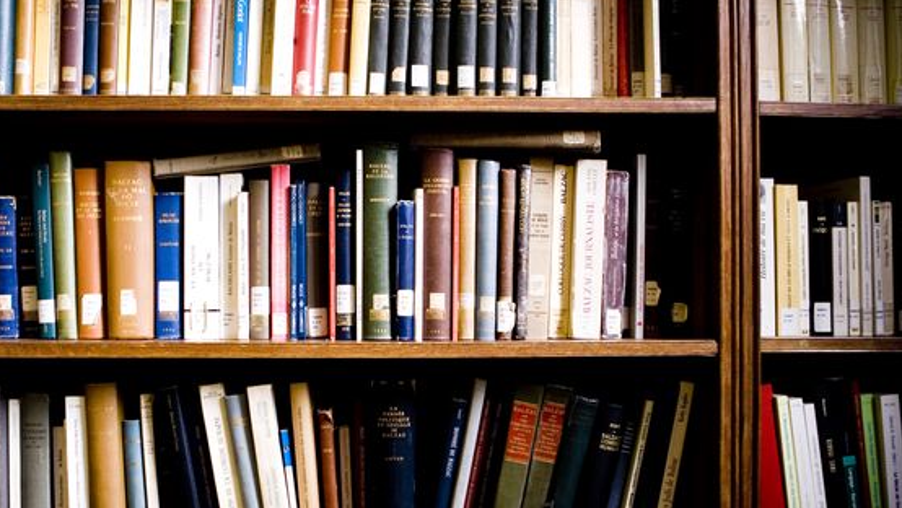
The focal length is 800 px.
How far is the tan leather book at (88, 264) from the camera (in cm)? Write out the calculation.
Endpoints: (86, 168), (92, 340)
True size ≈ 28.0 cm
Apparent size = √((92 − 86)² + (340 − 168)²) = 172 px
Depth = focal length × true size / apparent size = 800 × 28.0 / 172 = 130.2 cm
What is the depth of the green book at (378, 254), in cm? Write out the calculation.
Endpoints: (379, 144), (379, 341)
True size ≈ 31.7 cm
Apparent size = 341 − 144 = 197 px
Depth = focal length × true size / apparent size = 800 × 31.7 / 197 = 128.7 cm
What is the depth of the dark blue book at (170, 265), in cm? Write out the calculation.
Endpoints: (168, 191), (168, 339)
True size ≈ 24.1 cm
Apparent size = 339 − 191 = 148 px
Depth = focal length × true size / apparent size = 800 × 24.1 / 148 = 130.3 cm
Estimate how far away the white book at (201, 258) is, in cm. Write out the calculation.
Endpoints: (200, 176), (202, 340)
True size ≈ 26.9 cm
Apparent size = √((202 − 200)² + (340 − 176)²) = 164 px
Depth = focal length × true size / apparent size = 800 × 26.9 / 164 = 131.2 cm
